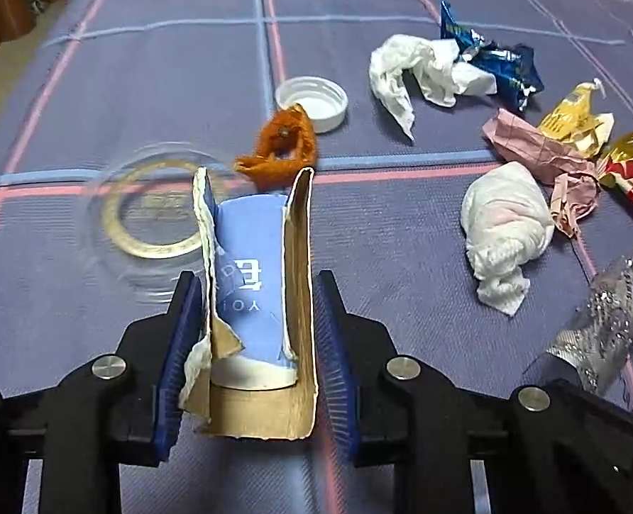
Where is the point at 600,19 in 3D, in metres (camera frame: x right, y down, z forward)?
(0.363, -0.264, 0.395)

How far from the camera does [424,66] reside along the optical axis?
24.0 centimetres

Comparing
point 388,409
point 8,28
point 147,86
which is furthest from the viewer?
point 8,28

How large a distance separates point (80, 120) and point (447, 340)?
0.751ft

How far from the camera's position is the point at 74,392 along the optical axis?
68 millimetres

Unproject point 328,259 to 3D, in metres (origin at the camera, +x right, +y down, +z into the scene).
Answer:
(0.005, 0.001, 0.189)

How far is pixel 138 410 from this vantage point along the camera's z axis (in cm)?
7.1

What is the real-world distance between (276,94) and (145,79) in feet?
0.30

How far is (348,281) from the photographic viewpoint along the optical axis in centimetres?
18.4

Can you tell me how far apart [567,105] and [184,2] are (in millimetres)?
311

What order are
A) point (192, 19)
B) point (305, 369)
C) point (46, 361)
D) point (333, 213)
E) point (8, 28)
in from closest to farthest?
point (305, 369), point (46, 361), point (333, 213), point (192, 19), point (8, 28)

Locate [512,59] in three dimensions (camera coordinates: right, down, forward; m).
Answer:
(0.137, -0.125, 0.252)

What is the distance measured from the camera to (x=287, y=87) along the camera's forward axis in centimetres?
23.7

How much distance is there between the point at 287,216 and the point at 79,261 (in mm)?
105

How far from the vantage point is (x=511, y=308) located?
179 millimetres

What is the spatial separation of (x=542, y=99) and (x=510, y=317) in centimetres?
18.3

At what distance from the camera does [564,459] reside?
0.201 feet

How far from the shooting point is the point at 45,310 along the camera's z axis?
160mm

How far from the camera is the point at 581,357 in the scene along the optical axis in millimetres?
115

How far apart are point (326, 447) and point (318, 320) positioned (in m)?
0.06

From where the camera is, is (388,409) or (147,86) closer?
(388,409)

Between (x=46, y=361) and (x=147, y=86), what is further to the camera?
(x=147, y=86)

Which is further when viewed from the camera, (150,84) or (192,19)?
(192,19)
